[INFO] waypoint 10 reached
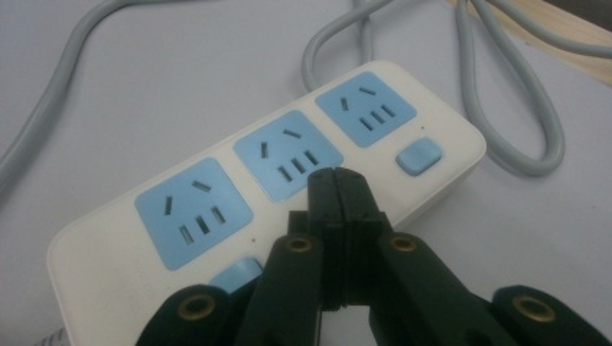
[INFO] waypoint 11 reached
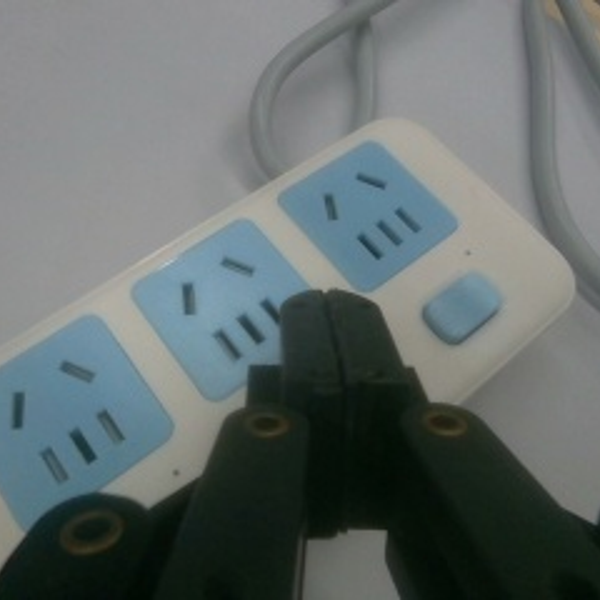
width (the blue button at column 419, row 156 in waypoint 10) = 1.2 cm
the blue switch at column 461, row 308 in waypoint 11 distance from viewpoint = 12.5 cm
